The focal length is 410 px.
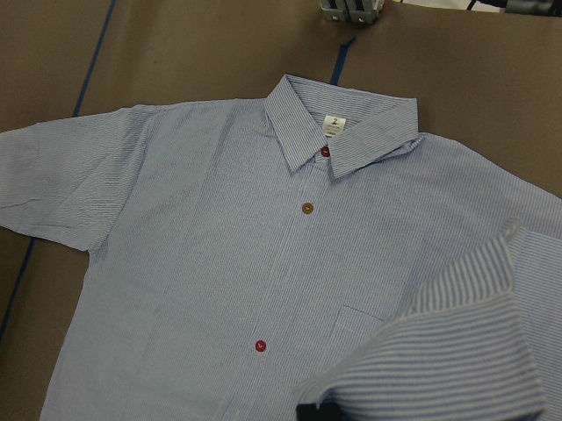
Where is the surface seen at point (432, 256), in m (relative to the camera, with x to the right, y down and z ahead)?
(0.156, 0.049, 0.421)

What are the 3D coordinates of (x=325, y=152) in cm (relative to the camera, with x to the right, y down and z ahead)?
(5.1, -6.7, 47.9)

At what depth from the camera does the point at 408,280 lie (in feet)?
1.395

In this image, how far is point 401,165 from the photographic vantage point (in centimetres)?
44.9

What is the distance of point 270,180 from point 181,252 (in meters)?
0.151

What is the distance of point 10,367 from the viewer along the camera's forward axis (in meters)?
0.601

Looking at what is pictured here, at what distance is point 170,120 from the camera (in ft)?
1.863

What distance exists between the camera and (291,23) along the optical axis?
0.527 meters

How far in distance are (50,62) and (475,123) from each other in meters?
0.658

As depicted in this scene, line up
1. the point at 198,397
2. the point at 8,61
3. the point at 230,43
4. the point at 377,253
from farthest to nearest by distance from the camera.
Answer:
the point at 8,61 > the point at 230,43 > the point at 198,397 > the point at 377,253

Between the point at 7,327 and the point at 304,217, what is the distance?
496mm

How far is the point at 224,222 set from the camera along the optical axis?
51.3 cm

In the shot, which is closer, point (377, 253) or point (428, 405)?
point (428, 405)

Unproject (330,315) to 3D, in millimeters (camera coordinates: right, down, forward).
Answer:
(53, 116, 445)

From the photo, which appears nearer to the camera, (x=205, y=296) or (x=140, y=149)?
(x=205, y=296)

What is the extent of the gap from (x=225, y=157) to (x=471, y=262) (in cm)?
36.2

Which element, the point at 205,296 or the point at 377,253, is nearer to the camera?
the point at 377,253

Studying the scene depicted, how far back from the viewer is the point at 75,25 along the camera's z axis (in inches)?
26.27

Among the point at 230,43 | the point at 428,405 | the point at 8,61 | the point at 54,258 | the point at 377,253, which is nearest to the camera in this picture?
the point at 428,405

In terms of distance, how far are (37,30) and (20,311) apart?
1.559 ft

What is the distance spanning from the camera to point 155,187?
1.836ft

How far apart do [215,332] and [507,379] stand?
14.44 inches

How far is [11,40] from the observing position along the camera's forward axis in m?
0.720
